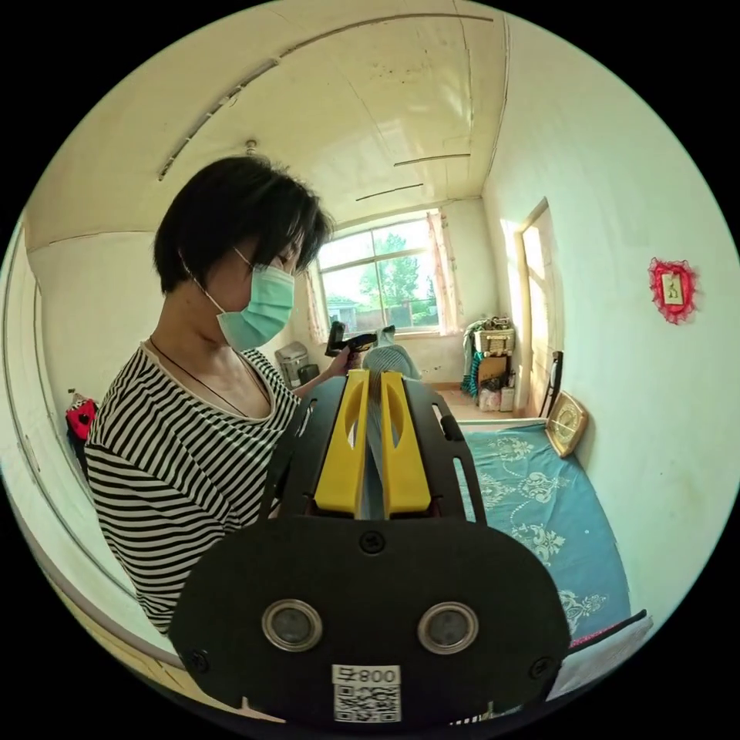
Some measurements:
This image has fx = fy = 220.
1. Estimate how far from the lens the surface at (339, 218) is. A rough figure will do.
Roughly 392 cm from the viewpoint.
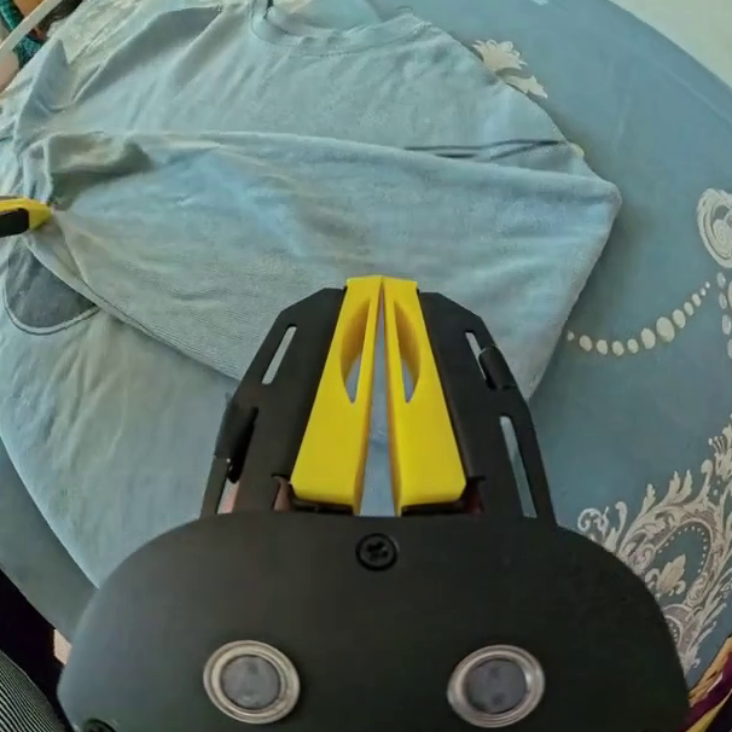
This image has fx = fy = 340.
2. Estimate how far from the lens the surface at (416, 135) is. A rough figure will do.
Roughly 29 cm from the viewpoint.
